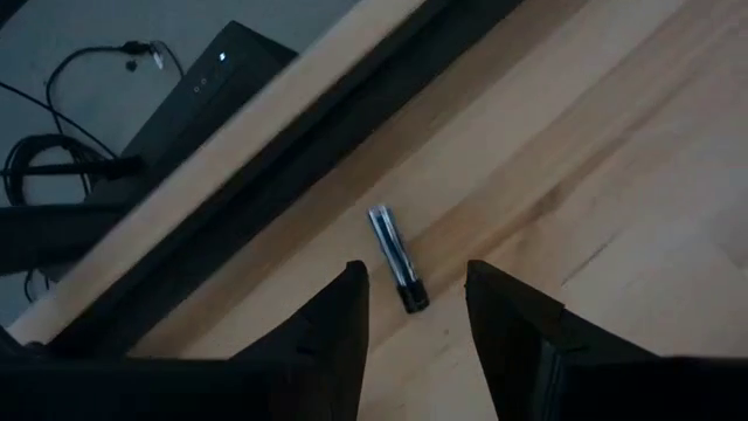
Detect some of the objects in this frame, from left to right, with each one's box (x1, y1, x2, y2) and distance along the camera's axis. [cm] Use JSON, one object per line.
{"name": "black cable", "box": [2, 133, 104, 206], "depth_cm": 103.2}
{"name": "black cable", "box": [46, 41, 152, 158], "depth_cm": 99.4}
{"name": "clear tube with black cap", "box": [368, 206, 429, 313], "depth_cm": 14.9}

